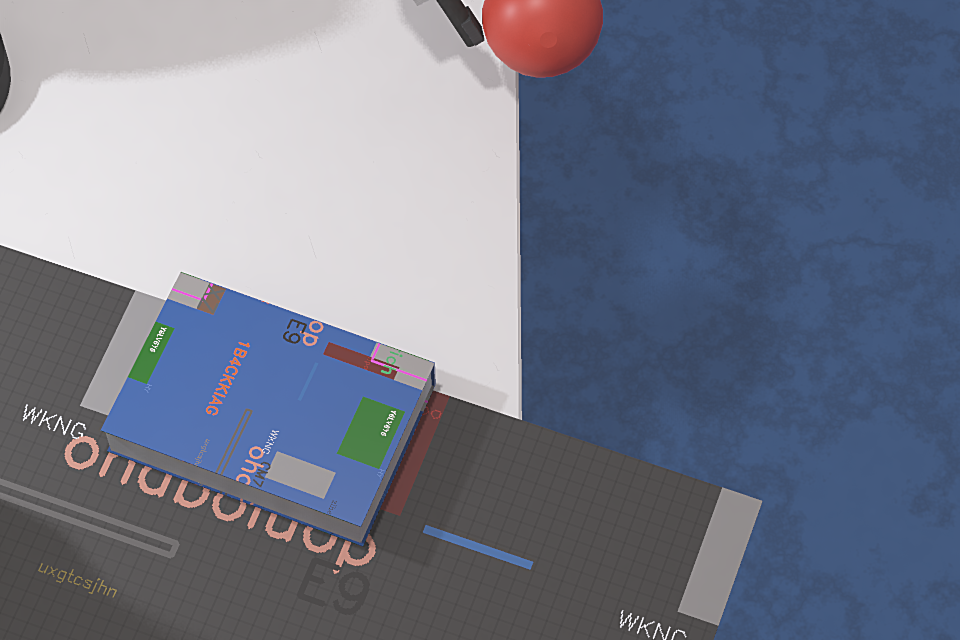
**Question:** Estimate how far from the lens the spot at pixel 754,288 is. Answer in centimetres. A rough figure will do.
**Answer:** 266 cm.

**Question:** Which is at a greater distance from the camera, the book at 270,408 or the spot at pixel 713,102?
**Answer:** The spot at pixel 713,102.

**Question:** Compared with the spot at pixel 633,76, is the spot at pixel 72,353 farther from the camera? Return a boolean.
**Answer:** False

